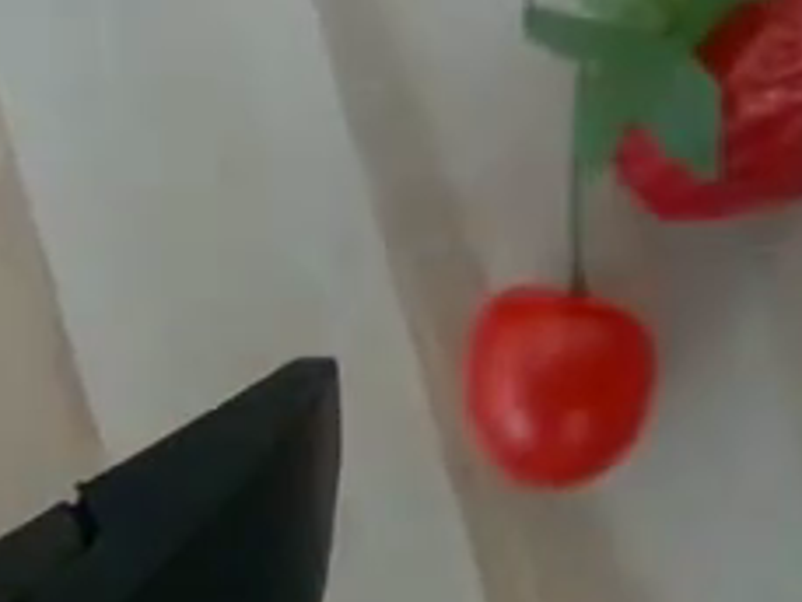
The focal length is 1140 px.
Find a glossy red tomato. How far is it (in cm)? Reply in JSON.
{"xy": [562, 344], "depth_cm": 13.5}
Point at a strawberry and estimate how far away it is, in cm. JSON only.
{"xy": [712, 47], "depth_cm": 12.3}
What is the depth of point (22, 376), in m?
0.150
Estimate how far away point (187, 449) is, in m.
0.083
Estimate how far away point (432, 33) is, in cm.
15.0
